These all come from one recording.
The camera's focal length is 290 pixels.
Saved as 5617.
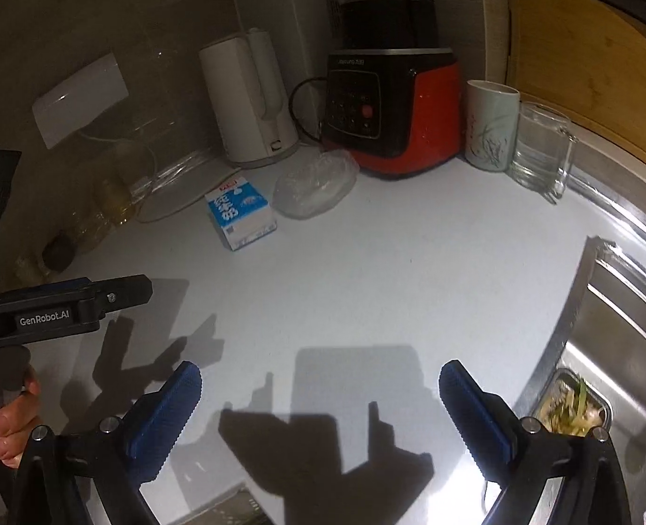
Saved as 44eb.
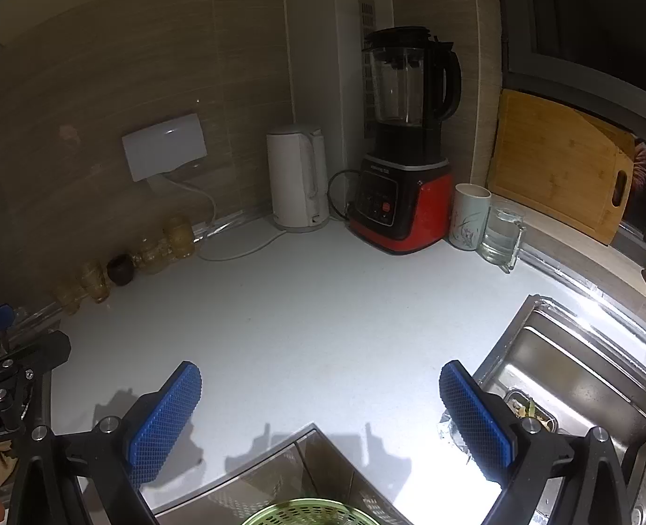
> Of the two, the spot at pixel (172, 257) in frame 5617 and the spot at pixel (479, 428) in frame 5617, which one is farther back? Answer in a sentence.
It's the spot at pixel (172, 257) in frame 5617.
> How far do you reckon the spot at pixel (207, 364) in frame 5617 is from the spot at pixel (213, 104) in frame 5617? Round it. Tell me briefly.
approx 18 inches
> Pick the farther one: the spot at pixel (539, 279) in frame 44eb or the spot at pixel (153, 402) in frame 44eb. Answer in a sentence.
The spot at pixel (539, 279) in frame 44eb sits farther back.
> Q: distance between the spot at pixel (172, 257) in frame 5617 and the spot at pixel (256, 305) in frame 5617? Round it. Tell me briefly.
About 7 inches, straight-line.
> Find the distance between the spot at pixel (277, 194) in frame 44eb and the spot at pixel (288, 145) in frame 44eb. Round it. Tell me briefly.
About 5 inches.
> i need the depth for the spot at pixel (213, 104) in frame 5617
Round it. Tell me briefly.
Looks like 18 inches.
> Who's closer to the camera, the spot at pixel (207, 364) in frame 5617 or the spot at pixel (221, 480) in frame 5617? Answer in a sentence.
That would be the spot at pixel (221, 480) in frame 5617.
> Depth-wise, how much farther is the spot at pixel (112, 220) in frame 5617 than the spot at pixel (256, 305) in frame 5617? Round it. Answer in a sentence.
It's 7 inches deeper.
